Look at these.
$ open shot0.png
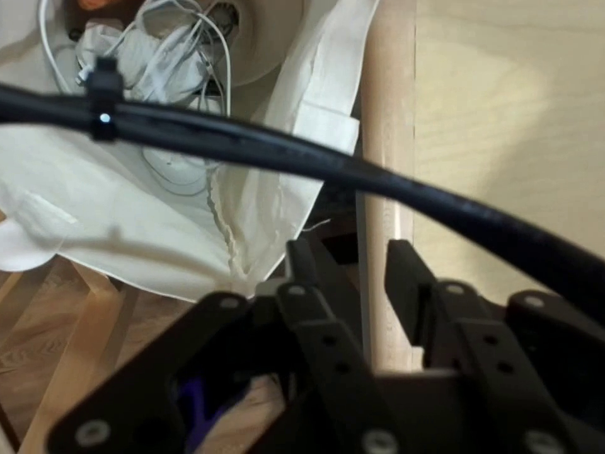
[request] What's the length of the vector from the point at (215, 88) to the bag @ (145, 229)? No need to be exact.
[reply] 10 in
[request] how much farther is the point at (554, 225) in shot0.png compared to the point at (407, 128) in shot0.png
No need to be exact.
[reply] 3 in
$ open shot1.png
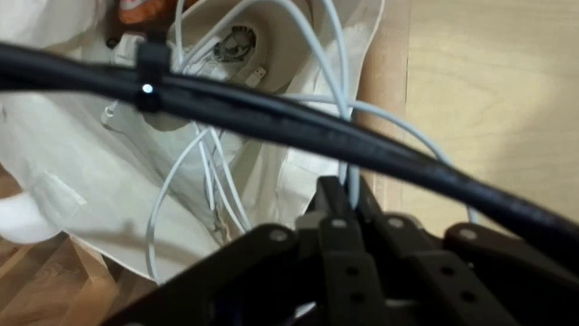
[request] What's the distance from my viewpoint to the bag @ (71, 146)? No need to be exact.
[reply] 11 in
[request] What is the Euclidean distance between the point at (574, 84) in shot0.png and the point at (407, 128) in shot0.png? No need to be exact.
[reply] 5 in
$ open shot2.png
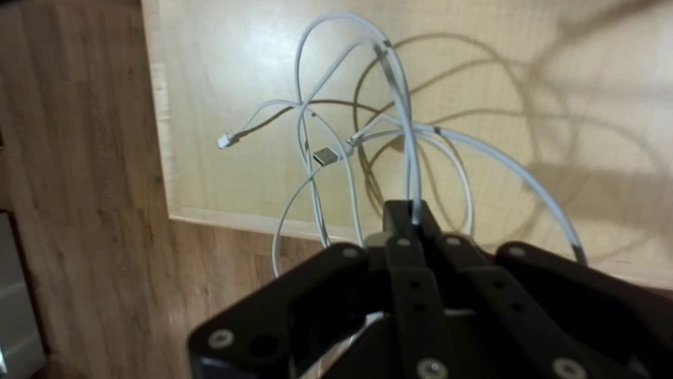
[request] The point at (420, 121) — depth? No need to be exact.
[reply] 12 in
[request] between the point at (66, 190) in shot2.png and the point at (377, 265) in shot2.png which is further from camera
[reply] The point at (66, 190) in shot2.png
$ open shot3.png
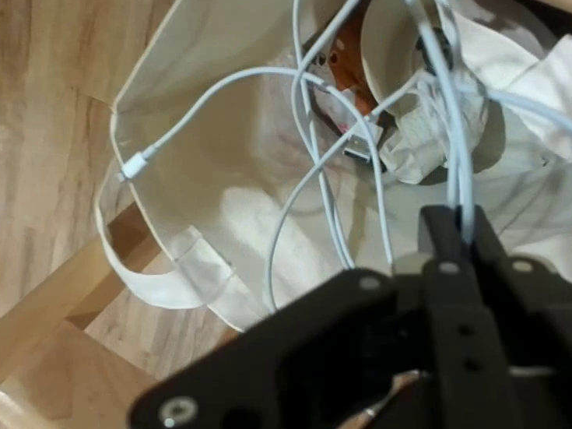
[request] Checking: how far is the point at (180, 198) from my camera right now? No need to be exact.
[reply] 15 in
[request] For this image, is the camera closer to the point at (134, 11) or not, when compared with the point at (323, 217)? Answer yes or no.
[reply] No
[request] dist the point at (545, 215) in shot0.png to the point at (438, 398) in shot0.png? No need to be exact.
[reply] 12 in
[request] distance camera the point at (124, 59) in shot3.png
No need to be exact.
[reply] 47 in
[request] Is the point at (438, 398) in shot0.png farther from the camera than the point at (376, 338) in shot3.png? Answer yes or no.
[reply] No
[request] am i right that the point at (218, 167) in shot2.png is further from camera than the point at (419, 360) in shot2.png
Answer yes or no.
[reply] Yes
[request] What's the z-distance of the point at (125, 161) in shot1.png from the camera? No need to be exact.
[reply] 13 in
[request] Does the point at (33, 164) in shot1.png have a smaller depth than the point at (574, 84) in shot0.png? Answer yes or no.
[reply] Yes
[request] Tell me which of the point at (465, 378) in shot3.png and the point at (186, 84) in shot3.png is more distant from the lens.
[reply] The point at (186, 84) in shot3.png
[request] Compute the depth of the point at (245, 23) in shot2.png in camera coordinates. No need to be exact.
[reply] 13 in
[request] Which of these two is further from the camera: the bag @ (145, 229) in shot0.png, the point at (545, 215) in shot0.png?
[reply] The point at (545, 215) in shot0.png
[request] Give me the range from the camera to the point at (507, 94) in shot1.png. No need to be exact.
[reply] 13 in
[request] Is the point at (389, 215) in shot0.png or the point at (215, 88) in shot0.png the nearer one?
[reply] The point at (389, 215) in shot0.png
